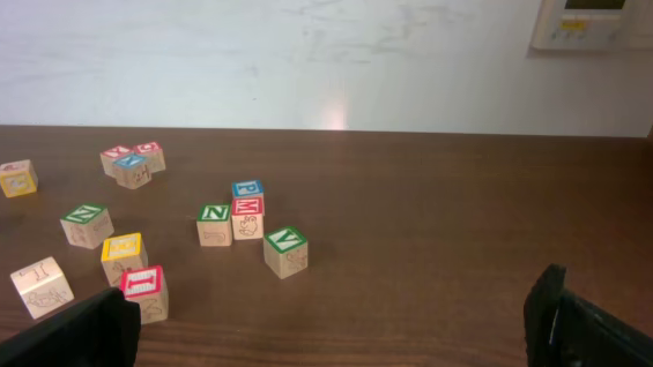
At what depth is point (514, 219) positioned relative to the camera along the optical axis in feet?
1.415

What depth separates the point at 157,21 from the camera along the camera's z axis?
1.749 feet

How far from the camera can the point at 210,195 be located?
17.71 inches

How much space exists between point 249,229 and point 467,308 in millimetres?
213

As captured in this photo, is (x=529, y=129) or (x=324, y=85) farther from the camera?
(x=529, y=129)

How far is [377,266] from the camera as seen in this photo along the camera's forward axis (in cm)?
35.8

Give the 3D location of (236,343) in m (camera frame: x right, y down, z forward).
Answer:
(-0.068, 0.120, 0.281)

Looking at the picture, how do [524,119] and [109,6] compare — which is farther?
[524,119]

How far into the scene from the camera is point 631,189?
50.1cm

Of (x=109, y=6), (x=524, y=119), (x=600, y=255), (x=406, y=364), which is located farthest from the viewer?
(x=524, y=119)

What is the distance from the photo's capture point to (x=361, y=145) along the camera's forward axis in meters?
0.585

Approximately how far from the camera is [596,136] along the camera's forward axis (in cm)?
65.0

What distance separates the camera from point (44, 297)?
0.940 feet

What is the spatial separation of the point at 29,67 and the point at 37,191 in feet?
0.820

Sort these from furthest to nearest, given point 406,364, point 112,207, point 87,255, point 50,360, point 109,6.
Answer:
point 109,6
point 112,207
point 87,255
point 406,364
point 50,360

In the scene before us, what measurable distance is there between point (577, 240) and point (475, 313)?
17.4cm

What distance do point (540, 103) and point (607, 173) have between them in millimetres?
150

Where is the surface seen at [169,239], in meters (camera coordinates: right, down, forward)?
(-0.161, 0.057, 0.378)

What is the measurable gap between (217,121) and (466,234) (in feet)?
1.385

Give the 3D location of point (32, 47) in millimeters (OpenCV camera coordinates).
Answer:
(-447, -207, 544)

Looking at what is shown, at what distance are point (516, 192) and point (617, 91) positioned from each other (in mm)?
306

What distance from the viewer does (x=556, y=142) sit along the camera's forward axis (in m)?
0.619
